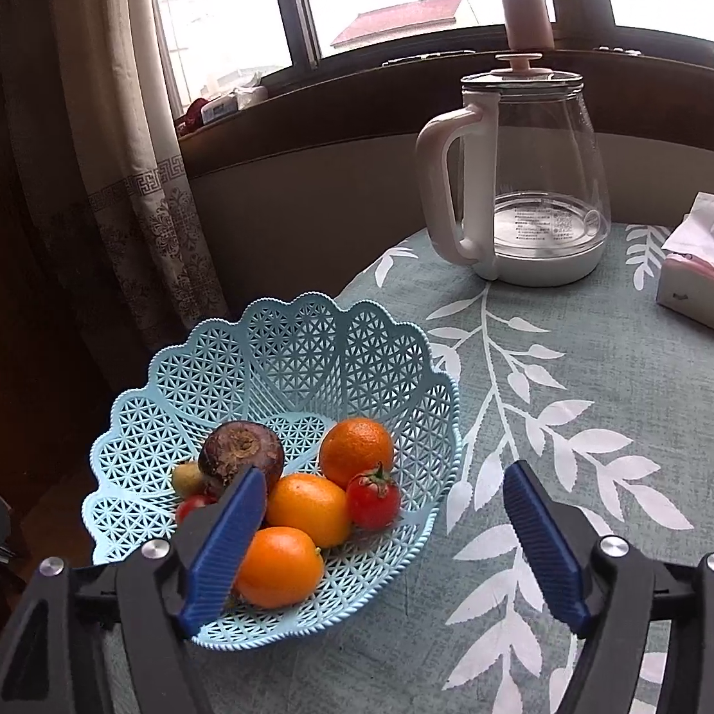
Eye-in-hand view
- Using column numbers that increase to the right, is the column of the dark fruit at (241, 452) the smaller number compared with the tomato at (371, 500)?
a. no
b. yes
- b
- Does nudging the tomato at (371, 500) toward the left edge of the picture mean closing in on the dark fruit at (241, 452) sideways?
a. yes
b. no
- a
